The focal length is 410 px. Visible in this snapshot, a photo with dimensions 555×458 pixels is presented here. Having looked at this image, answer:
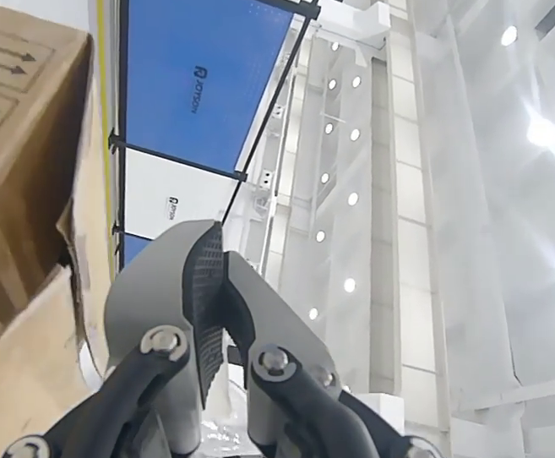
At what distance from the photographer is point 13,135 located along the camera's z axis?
15.0 cm

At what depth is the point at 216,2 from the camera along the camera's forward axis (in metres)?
2.194

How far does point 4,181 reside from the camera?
145 mm

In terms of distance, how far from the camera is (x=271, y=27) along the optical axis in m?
2.282

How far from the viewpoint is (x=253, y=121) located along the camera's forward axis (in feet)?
9.247

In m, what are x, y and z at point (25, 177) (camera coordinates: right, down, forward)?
(-0.107, -0.023, 0.161)

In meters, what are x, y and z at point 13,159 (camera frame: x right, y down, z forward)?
(-0.105, -0.029, 0.149)

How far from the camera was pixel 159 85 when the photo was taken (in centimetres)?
266.1

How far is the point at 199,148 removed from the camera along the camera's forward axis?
3.076 meters

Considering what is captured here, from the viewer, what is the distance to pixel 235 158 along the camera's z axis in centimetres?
311.7

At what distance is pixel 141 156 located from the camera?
3222 millimetres

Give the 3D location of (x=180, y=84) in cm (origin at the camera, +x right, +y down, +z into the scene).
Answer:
(-63.2, -94.9, 264.0)
